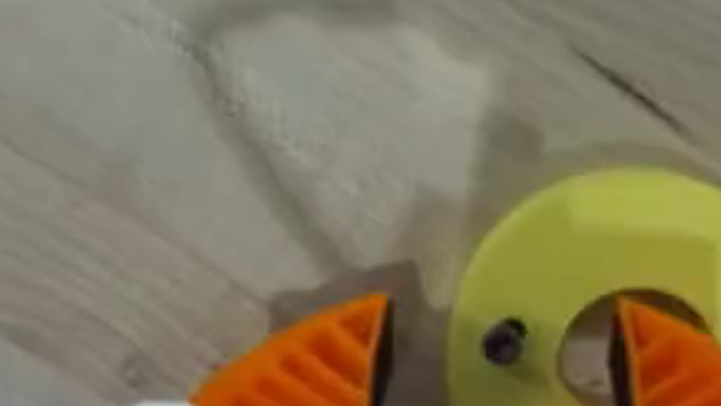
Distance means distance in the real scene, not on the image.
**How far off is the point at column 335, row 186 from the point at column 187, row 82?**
Around 1.6 inches, point to point.

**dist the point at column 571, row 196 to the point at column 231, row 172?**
Close to 3.2 inches.

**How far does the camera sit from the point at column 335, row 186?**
That's 8.7 inches.

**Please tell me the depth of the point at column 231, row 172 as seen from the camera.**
Approximately 8.8 inches.

